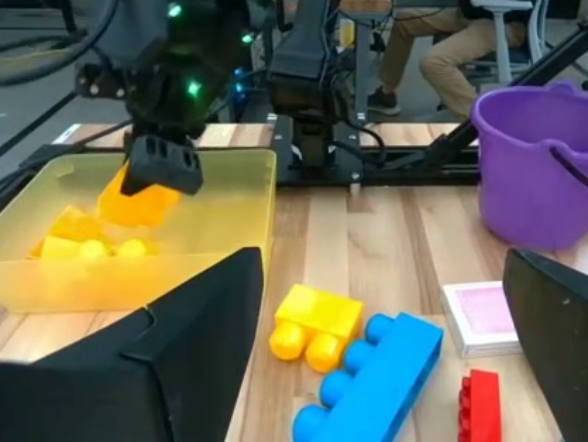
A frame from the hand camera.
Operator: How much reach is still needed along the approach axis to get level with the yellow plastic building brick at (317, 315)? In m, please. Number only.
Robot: 0.215
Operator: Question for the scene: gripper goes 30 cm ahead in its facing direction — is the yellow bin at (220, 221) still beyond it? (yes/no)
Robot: Yes
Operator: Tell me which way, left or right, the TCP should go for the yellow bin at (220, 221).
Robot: left
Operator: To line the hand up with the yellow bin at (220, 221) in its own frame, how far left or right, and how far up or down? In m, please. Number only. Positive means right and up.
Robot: (-0.156, -0.154)
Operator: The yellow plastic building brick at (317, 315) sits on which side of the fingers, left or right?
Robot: left
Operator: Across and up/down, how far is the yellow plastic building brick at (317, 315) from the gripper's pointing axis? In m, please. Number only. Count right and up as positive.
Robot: (-0.034, -0.163)
